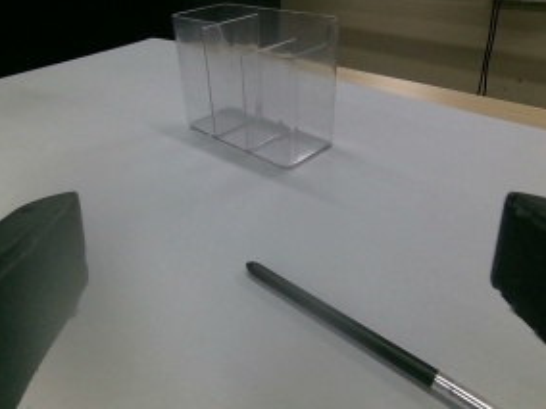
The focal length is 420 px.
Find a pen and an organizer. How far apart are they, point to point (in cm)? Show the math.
Pen: pixel (435, 381), depth: about 16.2 cm
Organizer: pixel (260, 85), depth: about 29.0 cm
Gap across the image: about 15.7 cm
Depth gap = 29.0 - 16.2 = 12.8 cm
Total distance = sqrt(gap across the image^2 + depth gap^2) = sqrt(15.7^2 + 12.8^2) = 20.3 cm
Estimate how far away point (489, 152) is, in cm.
31.4
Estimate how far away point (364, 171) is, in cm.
30.2
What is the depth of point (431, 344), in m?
0.18
